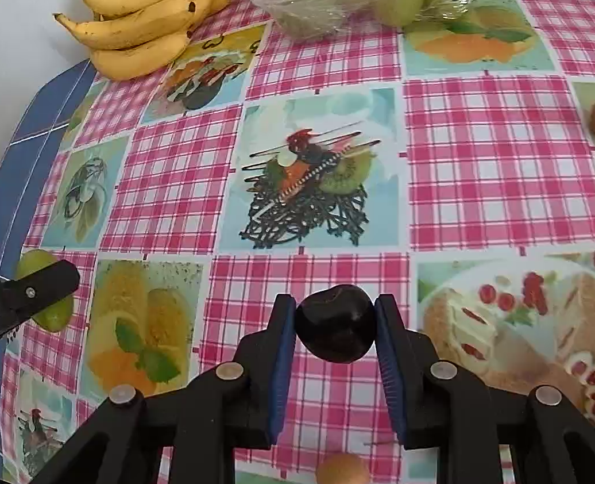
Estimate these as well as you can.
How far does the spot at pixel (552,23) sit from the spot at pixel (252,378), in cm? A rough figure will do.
Around 33cm.
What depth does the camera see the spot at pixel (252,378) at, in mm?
Around 78mm.
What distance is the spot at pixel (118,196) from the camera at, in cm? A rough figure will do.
Around 28cm.
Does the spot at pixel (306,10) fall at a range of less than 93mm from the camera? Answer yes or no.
No.
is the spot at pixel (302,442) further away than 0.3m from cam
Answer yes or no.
No.
